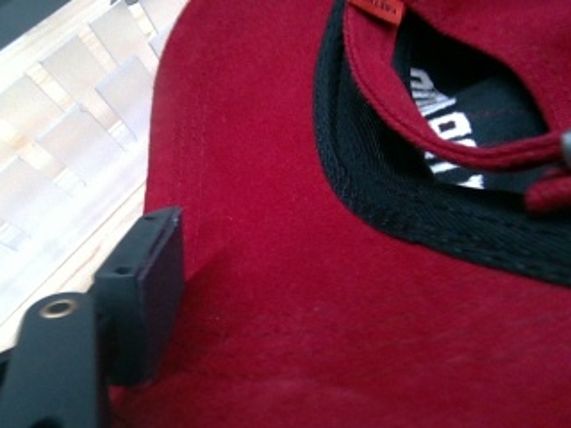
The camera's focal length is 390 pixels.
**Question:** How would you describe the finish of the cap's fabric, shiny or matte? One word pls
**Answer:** Matte

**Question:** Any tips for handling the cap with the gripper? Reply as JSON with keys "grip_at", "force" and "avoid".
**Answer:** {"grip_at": "edge of the brim", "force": "gentle but firm", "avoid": "snagging the back strap"}

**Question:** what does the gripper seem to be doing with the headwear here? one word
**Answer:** Grasping

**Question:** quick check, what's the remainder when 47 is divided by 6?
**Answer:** 5, since 6 x 7 = 42

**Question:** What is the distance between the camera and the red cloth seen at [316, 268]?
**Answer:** approx. 10.6 cm

